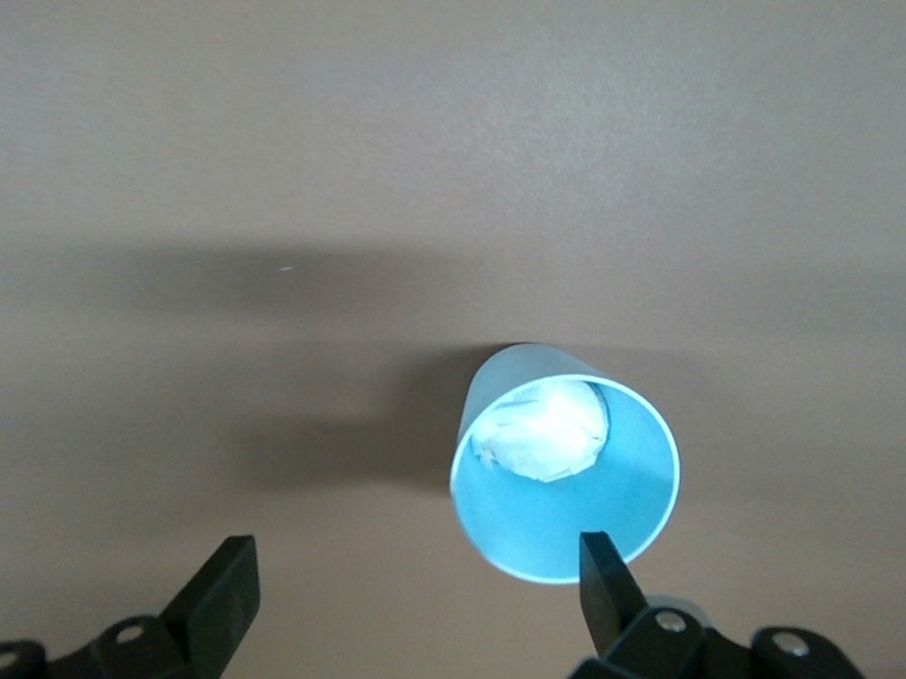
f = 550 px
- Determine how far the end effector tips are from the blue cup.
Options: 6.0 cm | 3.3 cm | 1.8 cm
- 6.0 cm
